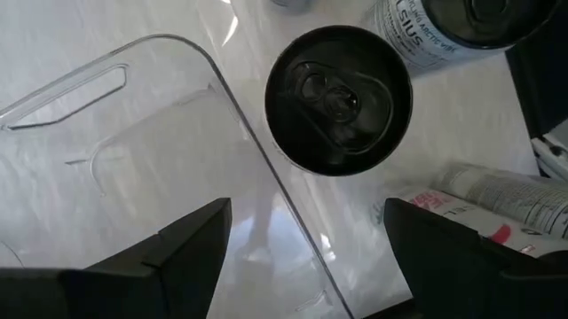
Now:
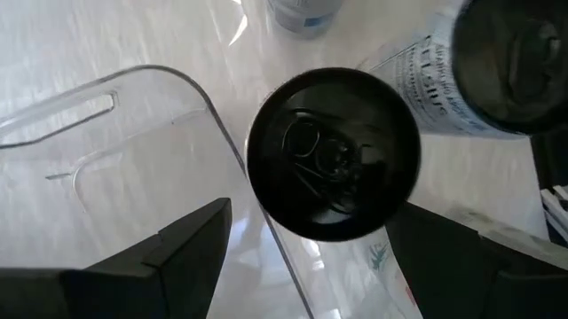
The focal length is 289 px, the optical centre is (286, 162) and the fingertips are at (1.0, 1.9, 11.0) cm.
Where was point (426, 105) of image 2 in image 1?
[404, 39]
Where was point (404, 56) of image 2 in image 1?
[382, 1]
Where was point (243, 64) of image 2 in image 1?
[241, 42]
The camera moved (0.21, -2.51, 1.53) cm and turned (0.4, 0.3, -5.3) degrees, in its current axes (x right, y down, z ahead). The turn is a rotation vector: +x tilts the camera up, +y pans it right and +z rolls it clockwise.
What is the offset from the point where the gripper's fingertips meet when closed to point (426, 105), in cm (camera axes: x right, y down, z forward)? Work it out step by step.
Same point in image 1: (404, 39)
Lens distortion: small
With the camera's turn undone = (404, 39) rotated by (-0.4, -0.3, 5.3) degrees = (413, 53)
Disparity in y = 53 - 105 = -52 px
Pixels from centre = 53 - 162 = -109 px
Depth = (focal length × move down - pixels from centre × move ahead) / disparity = (289 × (-2.51) - (-109) × 1.53) / (-52) = (-725.39 - (-166.77)) / (-52) = -558.62 / (-52) = 10.7 cm
Right of the camera = (x - centre x) × depth / focal length = (426 - 286) × 10.7 / 289 = 5.2 cm
Down from the camera = (y - centre y) × depth / focal length = (105 - 162) × 10.7 / 289 = -2.1 cm
Offset = (right, down, depth) - fingertips = (5.2, -2.1, 10.7) - (1.0, 1.9, 11.0) = (4.2, -4.0, -0.3) cm
Between the fingers? no
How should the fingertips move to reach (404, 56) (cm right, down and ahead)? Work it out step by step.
Same point in image 1: (382, 1)
Lens distortion: small
With the camera's turn undone = (382, 1) rotated by (-0.4, -0.3, 5.3) degrees = (394, 13)
Disparity in y = 13 - 56 = -43 px
Pixels from centre = 13 - 162 = -149 px
Depth = (focal length × move down - pixels from centre × move ahead) / disparity = (289 × (-2.51) - (-149) × 1.53) / (-43) = (-725.39 - (-227.97)) / (-43) = -497.42 / (-43) = 11.6 cm
Right of the camera = (x - centre x) × depth / focal length = (404 - 286) × 11.6 / 289 = 4.7 cm
Down from the camera = (y - centre y) × depth / focal length = (56 - 162) × 11.6 / 289 = -4.3 cm
Offset = (right, down, depth) - fingertips = (4.7, -4.3, 11.6) - (1.0, 1.9, 11.0) = (3.7, -6.2, 0.6) cm
Between the fingers? no
